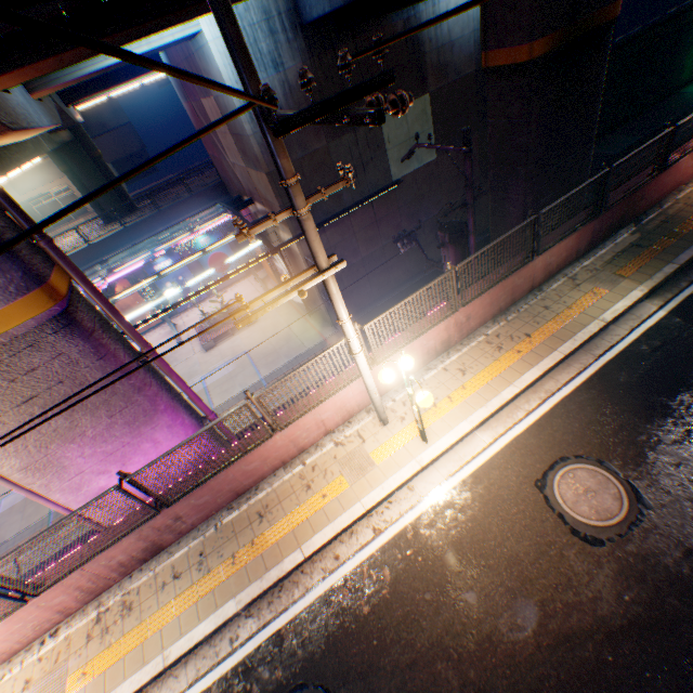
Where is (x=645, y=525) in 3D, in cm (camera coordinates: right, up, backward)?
(466, -279, -540)

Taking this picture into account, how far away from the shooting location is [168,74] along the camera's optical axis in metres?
1.54

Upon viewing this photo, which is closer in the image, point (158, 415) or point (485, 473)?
point (485, 473)

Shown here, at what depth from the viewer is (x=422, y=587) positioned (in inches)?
224

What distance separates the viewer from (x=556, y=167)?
999 cm

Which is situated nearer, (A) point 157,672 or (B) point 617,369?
(A) point 157,672

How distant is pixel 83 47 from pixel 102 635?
29.5ft

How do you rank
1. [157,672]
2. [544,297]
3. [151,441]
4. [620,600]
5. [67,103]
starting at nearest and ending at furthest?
[620,600] < [157,672] < [151,441] < [544,297] < [67,103]

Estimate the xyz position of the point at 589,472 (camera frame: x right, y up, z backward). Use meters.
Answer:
(4.31, -2.24, -6.15)

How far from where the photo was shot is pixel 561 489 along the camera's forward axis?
20.0ft

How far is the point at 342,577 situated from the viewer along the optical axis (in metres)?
6.12

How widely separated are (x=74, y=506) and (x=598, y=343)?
1228cm

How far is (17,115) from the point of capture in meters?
7.70

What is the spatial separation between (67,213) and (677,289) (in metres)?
11.5

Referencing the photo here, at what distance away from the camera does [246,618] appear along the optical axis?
6094mm

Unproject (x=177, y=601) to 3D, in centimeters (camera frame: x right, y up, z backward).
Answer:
(-316, -475, -645)

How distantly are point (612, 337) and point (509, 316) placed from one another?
222 cm

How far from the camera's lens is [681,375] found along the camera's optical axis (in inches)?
271

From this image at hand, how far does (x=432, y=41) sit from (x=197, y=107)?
1256 centimetres

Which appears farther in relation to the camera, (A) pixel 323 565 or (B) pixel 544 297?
(B) pixel 544 297

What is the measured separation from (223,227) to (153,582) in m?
24.6

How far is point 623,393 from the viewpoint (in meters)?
6.97

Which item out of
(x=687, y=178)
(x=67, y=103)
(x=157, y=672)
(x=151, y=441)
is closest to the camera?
(x=157, y=672)
